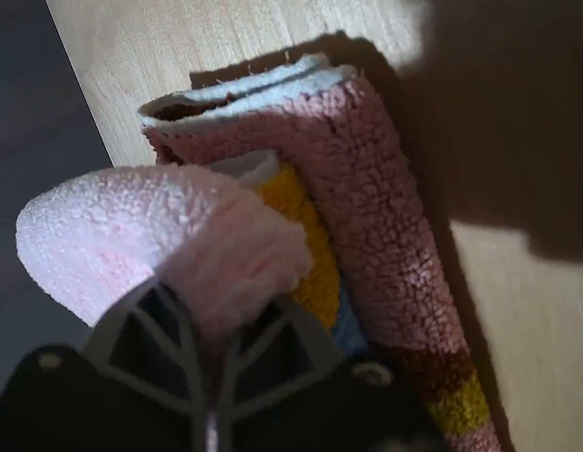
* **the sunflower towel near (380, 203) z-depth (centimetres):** 12.0
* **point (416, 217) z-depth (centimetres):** 12.2
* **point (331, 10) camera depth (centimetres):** 11.4
